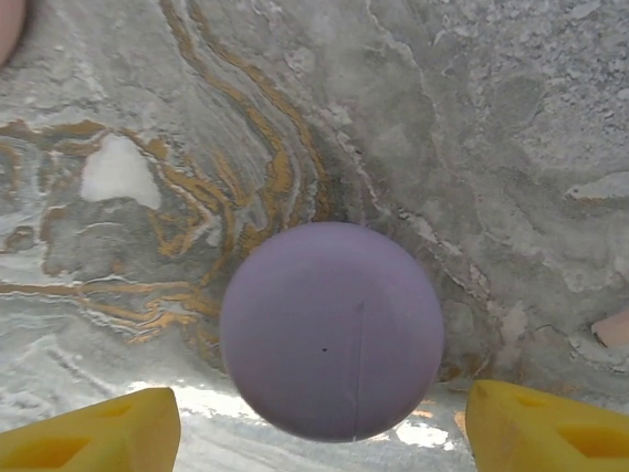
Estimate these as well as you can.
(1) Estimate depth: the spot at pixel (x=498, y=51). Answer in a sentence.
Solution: I'd say 0.10 m.
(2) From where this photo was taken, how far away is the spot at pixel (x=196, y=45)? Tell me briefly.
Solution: About 0.10 m.
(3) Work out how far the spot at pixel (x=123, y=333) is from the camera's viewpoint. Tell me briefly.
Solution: About 0.12 m from the camera.
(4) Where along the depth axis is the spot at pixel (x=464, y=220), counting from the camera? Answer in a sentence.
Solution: It's roughly 0.10 m from the lens.
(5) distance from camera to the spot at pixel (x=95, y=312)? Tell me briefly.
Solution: Somewhere near 0.12 m.
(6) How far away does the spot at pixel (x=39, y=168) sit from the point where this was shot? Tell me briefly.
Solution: 0.11 m, roughly.
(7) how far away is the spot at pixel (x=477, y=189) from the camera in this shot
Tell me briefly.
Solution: Maybe 0.10 m.
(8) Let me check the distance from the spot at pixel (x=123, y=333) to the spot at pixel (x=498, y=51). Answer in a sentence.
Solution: It's about 0.12 m.
